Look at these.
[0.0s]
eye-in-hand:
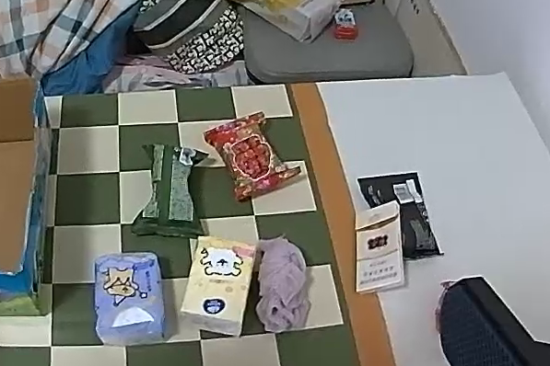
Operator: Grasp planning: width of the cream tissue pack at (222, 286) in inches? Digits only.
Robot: 2.5
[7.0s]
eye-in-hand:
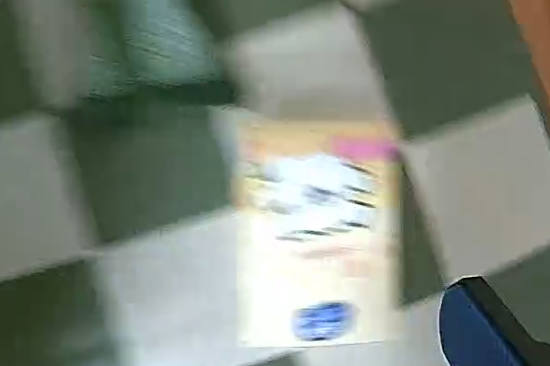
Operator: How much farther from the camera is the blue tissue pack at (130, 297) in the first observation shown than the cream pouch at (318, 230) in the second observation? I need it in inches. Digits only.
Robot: 13.3
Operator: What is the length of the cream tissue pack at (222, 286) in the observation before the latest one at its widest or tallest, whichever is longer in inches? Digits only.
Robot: 3.7
